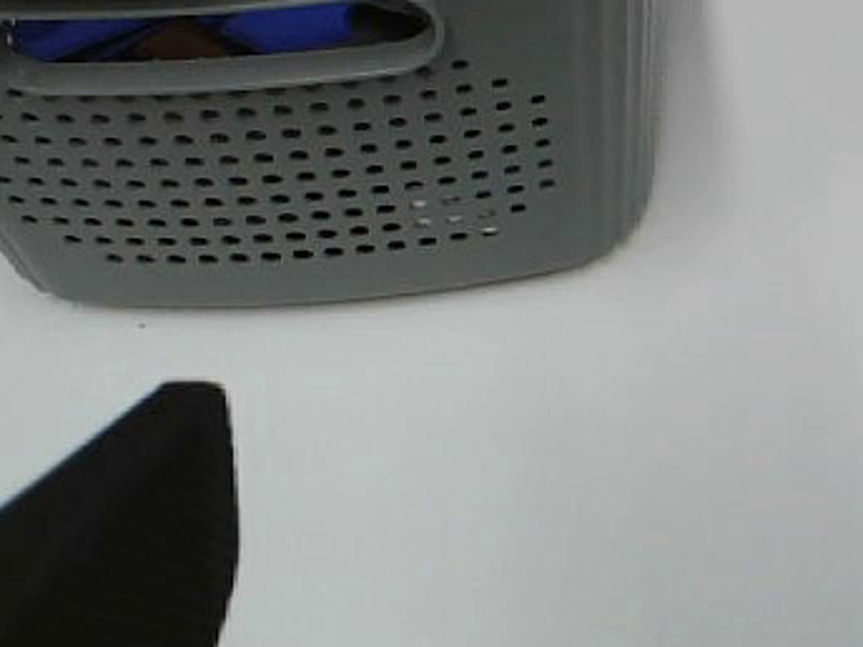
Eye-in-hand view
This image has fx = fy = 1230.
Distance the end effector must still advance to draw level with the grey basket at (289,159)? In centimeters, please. Approximately 24.5cm.
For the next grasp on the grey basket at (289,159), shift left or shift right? Left.
